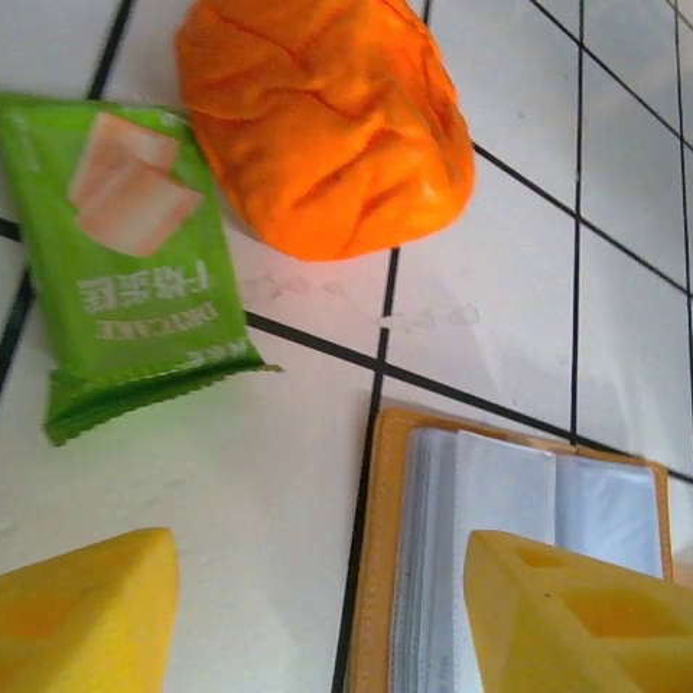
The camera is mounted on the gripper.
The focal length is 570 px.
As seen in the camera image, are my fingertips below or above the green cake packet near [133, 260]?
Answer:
below
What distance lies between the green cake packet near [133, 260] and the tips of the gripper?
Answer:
around 73 mm
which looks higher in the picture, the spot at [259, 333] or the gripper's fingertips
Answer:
the spot at [259, 333]
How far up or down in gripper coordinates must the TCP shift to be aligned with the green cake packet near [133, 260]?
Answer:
up 35 mm
